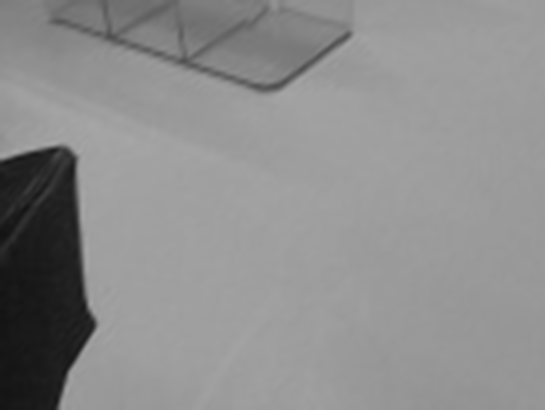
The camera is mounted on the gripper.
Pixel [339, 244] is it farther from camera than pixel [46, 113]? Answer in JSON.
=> {"answer": false}
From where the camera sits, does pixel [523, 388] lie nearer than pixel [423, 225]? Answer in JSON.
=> {"answer": true}
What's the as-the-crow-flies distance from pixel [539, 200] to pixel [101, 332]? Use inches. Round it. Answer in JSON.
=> {"answer_in": 5}
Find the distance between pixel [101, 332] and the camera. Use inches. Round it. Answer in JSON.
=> {"answer_in": 9}
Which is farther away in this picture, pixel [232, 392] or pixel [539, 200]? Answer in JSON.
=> {"answer": "pixel [539, 200]"}
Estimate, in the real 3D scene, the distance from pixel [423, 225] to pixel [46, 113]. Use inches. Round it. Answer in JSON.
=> {"answer_in": 6}
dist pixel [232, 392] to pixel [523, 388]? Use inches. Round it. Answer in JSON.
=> {"answer_in": 3}
